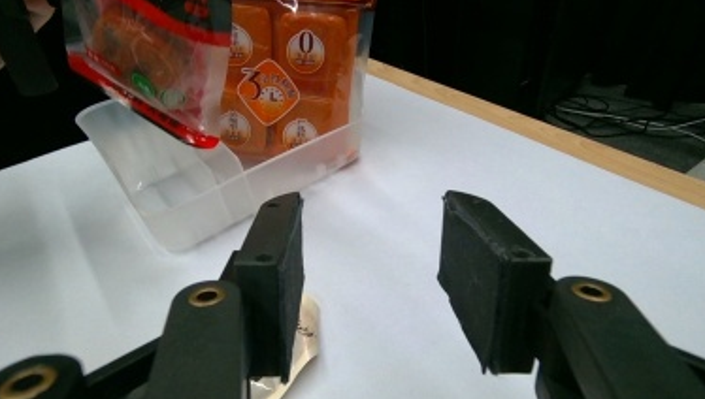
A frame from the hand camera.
Input: How far away does point (492, 91) sit from the point where this was shot? Roughly is fine. Reply in plain English.
Output: That's 1672 millimetres.
Input: How far away does point (557, 303) sit from the point where this was shot? Roughly is fine. Reply in plain English.
Output: That's 67 millimetres.
Input: How far away does point (334, 315) sit from the point where this was shot? Roughly is fine. Reply in plain English.
Output: That's 280 millimetres.
Input: How far away does point (496, 255) sit from the point where this was shot? Roughly is fine. Reply in plain English.
Output: That's 75 millimetres.
Input: How far away does point (302, 179) sit from the point where this was shot? Roughly is fine. Reply in plain English.
Output: That's 381 millimetres.
Input: How far away does point (668, 256) sit from the point where this was shot? Roughly is fine. Reply in plain English.
Output: That's 303 millimetres.
